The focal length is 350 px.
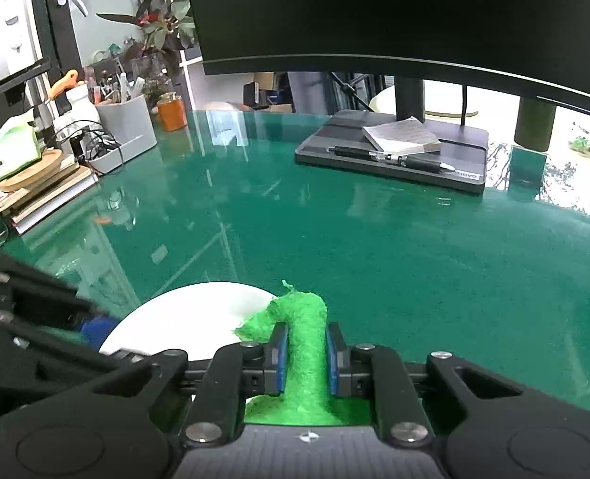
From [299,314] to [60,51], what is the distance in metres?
1.183

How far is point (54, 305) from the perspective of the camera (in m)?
0.147

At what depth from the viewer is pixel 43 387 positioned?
76 millimetres

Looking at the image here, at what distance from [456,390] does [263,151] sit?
0.435 metres

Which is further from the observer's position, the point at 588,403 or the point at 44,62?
the point at 44,62

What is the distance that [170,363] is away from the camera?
0.085 meters

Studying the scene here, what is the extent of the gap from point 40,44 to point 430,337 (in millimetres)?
1221

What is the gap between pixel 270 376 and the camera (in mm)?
93

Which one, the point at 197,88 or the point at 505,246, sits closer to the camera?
the point at 505,246

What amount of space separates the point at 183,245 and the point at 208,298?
0.472 feet

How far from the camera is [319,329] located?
13.3cm

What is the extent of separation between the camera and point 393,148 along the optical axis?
0.386m

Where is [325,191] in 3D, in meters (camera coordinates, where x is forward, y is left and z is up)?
(0.367, -0.032, 0.050)

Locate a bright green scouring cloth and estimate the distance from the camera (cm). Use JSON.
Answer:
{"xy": [303, 343], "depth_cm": 12.4}

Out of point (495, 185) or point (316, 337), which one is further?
point (495, 185)

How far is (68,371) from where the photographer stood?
9.2 centimetres

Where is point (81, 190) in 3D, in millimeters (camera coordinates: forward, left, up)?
(455, 321, 75)

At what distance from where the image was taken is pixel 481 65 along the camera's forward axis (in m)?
0.287
